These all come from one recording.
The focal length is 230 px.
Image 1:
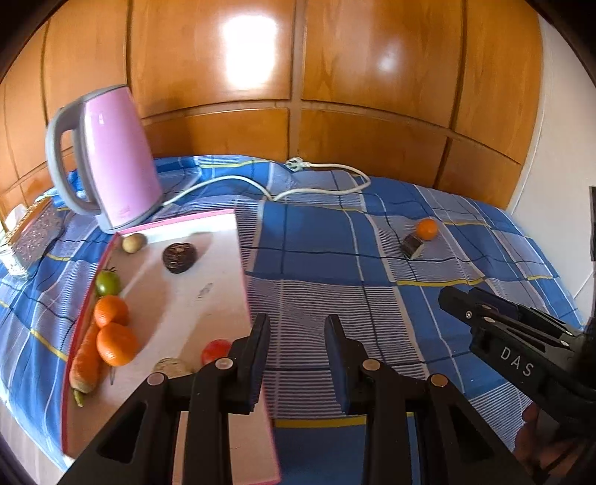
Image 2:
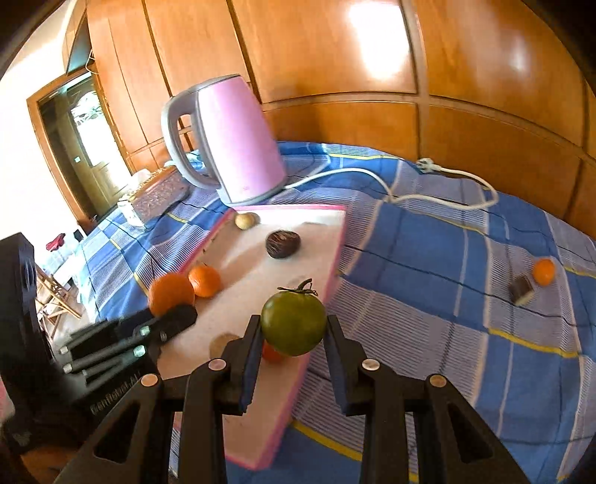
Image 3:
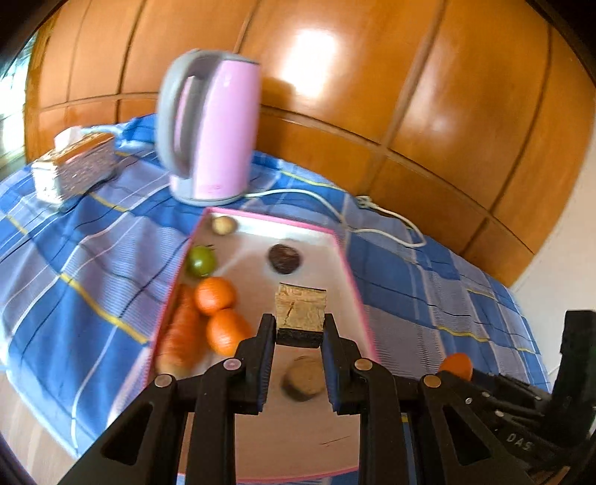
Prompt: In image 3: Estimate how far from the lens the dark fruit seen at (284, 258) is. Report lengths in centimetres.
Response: 26.7

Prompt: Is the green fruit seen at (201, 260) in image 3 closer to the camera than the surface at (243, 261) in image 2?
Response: yes

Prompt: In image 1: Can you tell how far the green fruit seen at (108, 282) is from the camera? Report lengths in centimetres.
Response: 19.4

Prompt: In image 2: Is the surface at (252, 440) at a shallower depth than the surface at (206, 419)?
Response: no

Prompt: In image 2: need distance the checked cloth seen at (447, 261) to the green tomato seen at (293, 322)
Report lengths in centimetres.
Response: 22.7

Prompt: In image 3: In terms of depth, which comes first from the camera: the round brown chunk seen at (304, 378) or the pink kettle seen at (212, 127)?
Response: round brown chunk

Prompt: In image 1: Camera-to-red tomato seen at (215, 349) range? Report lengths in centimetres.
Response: 15.7

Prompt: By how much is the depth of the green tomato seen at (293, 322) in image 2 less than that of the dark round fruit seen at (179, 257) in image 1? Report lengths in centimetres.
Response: 13.2

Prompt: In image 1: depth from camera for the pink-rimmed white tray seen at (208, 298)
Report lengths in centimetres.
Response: 22.0

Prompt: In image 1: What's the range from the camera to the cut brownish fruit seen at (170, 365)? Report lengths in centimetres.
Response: 13.8

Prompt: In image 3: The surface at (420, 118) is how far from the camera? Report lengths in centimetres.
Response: 38.8

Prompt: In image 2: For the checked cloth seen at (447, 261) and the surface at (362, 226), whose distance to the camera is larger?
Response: surface at (362, 226)

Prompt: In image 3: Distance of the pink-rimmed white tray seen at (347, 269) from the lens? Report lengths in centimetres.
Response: 27.7

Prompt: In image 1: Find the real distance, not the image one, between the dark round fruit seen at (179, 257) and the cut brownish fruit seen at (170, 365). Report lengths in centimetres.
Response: 13.1

